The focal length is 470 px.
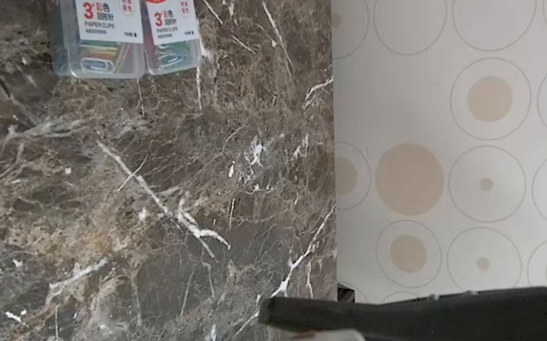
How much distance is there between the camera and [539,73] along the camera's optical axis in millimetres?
577

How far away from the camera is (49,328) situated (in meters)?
0.292

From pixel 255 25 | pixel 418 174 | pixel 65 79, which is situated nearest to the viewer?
pixel 65 79

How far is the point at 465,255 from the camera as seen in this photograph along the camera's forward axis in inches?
26.19

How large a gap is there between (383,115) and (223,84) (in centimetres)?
33.3

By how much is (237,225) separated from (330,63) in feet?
0.922

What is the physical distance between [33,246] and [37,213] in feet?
0.059

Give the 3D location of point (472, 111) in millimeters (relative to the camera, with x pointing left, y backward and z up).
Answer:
(-278, -625, 76)

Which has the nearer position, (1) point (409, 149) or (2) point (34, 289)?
(2) point (34, 289)

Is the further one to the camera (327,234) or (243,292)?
(327,234)

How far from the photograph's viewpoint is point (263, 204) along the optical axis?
0.502 metres

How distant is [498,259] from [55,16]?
611 mm

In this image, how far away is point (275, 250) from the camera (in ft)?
1.734

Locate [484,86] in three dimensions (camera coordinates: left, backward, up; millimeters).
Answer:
(-289, -612, 106)

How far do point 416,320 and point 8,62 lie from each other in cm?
24.7

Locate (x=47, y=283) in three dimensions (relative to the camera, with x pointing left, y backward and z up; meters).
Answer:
(0.132, -0.290, -0.063)

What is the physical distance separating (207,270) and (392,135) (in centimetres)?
37.8

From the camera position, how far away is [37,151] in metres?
0.282

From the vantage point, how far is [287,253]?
55.4 cm

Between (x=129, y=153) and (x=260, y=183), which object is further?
(x=260, y=183)

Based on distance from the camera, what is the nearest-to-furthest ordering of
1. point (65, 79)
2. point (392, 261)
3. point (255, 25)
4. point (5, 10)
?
point (5, 10), point (65, 79), point (255, 25), point (392, 261)

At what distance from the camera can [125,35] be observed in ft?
0.983

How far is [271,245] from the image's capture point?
20.33 inches
